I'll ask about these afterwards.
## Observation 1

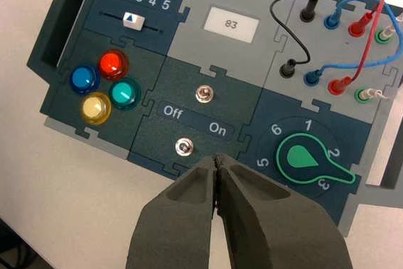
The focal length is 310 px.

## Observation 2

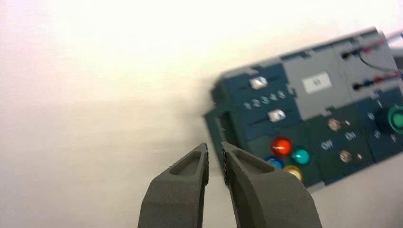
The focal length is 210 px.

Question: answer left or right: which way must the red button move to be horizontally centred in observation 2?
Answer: Left.

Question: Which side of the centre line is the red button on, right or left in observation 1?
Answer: Left.

